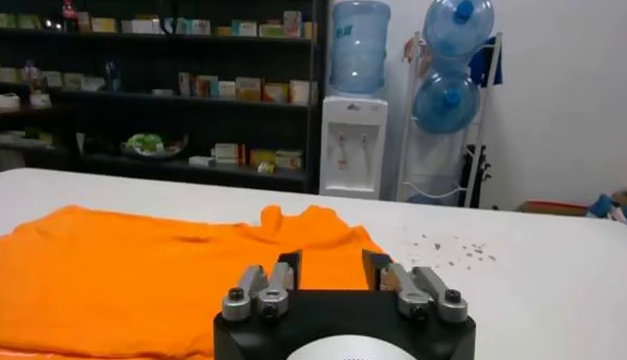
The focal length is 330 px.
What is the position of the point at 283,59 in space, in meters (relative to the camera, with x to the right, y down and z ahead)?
(-0.169, -0.676, 1.869)

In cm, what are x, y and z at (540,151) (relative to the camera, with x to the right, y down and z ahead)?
(122.2, -15.3, 175.7)

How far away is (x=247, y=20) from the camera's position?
1801mm

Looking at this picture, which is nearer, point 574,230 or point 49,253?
point 49,253

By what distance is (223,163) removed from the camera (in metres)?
1.921

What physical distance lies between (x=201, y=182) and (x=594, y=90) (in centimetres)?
220.7

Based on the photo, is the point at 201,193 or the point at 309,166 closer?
the point at 201,193

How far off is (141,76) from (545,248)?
7.325ft

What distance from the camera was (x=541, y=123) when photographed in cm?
171.4

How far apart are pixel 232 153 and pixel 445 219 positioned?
1.561 metres

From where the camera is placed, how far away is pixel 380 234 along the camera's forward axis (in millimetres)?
495

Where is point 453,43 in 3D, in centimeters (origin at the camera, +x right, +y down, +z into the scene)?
(56.1, -54.7, 132.1)

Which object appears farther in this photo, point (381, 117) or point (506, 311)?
point (381, 117)

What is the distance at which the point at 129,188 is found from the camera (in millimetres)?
632

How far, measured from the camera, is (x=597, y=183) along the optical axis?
1748mm

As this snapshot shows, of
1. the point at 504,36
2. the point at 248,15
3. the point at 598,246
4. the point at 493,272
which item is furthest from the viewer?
the point at 248,15

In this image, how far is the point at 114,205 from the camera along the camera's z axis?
1.843 ft

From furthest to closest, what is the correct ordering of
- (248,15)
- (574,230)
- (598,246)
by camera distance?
(248,15)
(574,230)
(598,246)

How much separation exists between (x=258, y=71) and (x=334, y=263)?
1704mm

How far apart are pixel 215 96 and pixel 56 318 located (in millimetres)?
1700

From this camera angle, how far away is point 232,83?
1.833 m

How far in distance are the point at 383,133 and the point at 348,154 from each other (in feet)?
0.627

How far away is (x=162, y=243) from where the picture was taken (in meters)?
0.447
